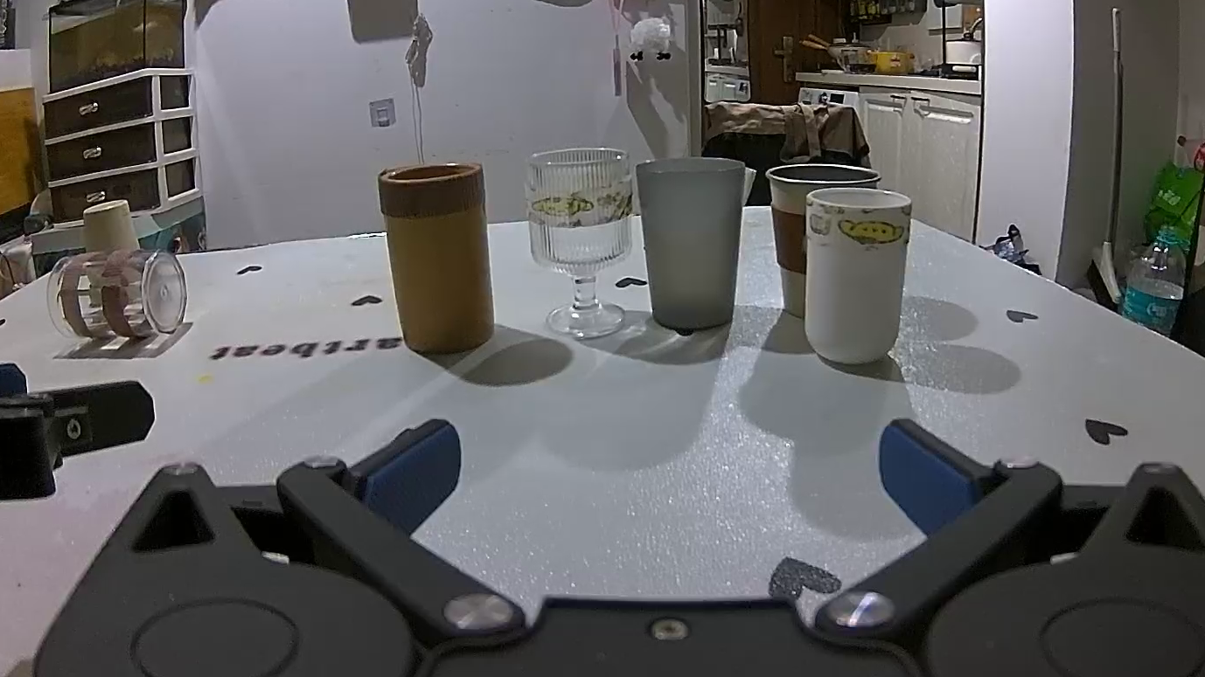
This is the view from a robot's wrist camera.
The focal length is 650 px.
If the arm on the image's left takes whichever of the two is further left, which does it take, the tan cup at pixel [435, 207] or the beige cup at pixel [790, 183]?
=> the tan cup
With left and right reversed by mistake, which of the tan cup at pixel [435, 207] or the beige cup at pixel [790, 183] would be picked as 'the one on the left'?
=> the beige cup
